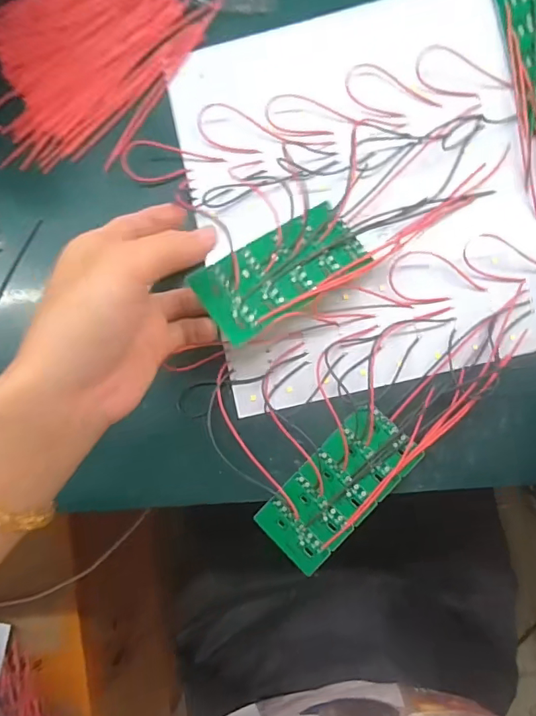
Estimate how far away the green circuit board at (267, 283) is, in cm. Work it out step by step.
Edge pixels: (208, 316), (346, 226)
Real span ≈ 9.2 cm
Span in pixels = √((346 - 208)² + (316 - 226)²) = 165 px
Focal length ≈ 480 px
Distance from the camera = focal length × real span / span in pixels = 480 × 9.2 / 165 = 26.8 cm
